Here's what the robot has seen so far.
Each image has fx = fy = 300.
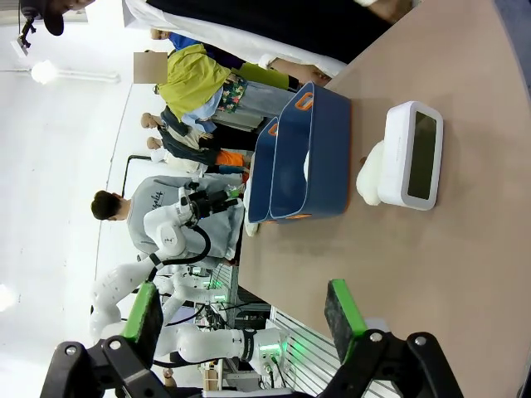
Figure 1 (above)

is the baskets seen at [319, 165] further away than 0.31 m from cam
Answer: Yes
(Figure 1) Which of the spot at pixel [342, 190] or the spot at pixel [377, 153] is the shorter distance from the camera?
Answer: The spot at pixel [377, 153]
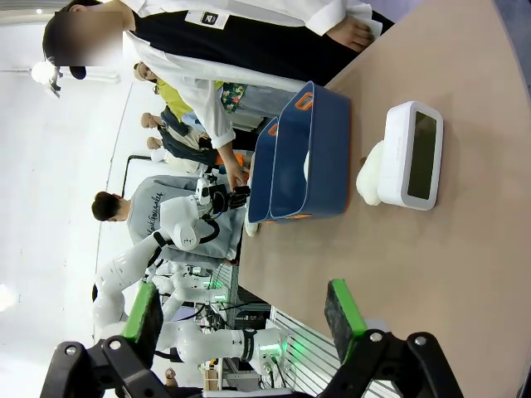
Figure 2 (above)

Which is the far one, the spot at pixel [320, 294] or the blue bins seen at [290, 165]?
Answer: The blue bins seen at [290, 165]
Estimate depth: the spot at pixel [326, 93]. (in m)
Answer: 0.57 m
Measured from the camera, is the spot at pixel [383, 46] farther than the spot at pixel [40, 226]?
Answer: No
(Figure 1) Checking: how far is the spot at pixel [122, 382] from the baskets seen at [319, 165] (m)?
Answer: 0.50 m
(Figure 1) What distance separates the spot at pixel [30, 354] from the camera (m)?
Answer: 3.65 m
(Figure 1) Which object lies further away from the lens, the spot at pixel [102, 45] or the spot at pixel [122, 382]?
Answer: The spot at pixel [102, 45]
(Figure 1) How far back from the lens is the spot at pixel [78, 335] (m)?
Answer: 4.10 m
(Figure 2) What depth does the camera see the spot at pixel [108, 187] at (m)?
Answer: 4.60 m
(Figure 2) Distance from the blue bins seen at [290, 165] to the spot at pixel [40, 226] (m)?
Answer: 5.13 m
